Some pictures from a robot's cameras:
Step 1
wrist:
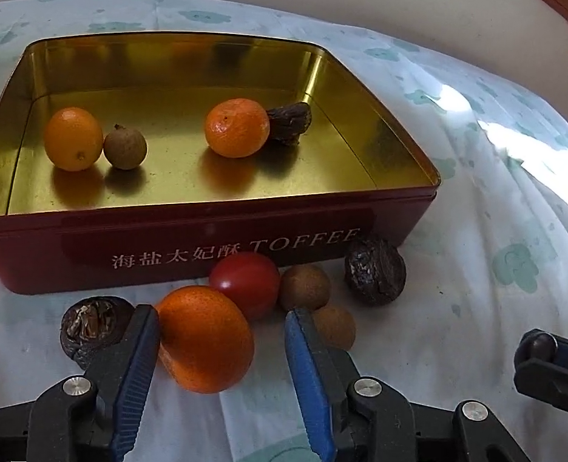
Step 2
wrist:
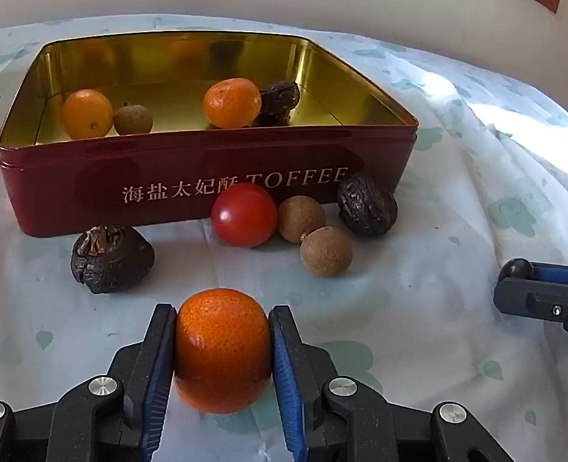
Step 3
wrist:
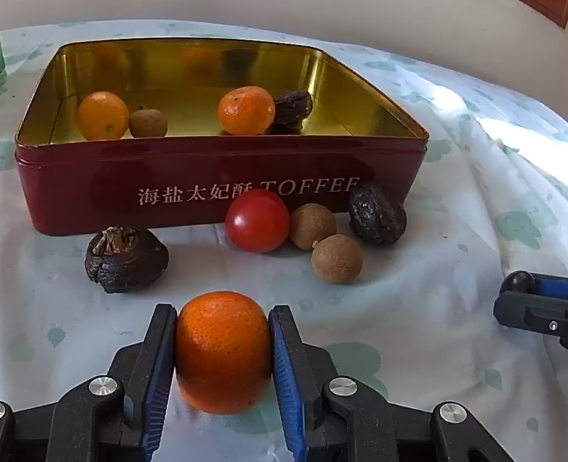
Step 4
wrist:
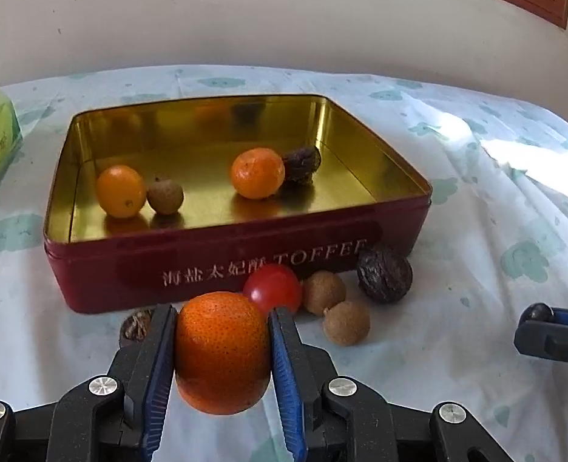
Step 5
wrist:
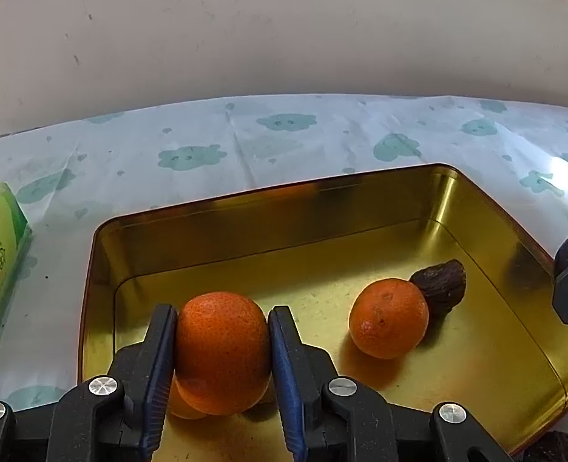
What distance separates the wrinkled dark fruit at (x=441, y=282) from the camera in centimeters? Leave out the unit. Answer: 18.8
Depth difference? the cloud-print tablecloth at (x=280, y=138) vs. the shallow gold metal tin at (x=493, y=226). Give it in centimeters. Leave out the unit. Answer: 15.9
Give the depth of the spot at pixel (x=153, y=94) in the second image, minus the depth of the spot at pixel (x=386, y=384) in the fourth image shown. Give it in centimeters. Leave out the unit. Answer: 10.3
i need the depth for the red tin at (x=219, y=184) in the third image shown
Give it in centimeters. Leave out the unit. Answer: 17.8
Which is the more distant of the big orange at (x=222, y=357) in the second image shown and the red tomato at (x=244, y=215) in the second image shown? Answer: red tomato
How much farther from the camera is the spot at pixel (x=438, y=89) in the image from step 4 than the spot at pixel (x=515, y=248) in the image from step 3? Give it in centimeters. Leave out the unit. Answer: 38.6
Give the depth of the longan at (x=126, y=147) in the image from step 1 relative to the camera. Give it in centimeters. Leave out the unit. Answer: 19.2
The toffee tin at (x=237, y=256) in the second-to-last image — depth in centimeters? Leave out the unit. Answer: 19.3
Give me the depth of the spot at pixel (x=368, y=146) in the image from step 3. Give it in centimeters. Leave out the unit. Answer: 19.6
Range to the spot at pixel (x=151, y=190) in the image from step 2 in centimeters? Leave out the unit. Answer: 16.5
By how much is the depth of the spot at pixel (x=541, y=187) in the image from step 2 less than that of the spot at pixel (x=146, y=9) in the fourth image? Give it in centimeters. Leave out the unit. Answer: 26.8
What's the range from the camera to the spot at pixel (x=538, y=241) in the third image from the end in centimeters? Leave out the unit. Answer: 26.0
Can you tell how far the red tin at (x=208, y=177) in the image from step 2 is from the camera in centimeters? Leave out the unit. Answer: 17.3
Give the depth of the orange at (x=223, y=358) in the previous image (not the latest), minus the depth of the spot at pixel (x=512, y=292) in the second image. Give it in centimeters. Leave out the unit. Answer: -6.8
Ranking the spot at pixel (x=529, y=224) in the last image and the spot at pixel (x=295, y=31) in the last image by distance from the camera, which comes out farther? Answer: spot at pixel (x=295, y=31) in the last image
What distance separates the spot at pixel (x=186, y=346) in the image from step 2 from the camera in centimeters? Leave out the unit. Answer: 10.4
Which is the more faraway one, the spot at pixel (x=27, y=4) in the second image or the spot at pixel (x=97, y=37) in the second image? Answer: spot at pixel (x=27, y=4) in the second image
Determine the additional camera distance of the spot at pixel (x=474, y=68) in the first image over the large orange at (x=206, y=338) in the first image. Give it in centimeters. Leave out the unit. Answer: 51.6
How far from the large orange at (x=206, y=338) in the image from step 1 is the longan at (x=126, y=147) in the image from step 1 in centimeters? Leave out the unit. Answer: 12.9
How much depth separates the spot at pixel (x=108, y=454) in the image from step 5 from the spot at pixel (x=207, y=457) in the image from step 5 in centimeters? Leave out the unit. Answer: 7.9
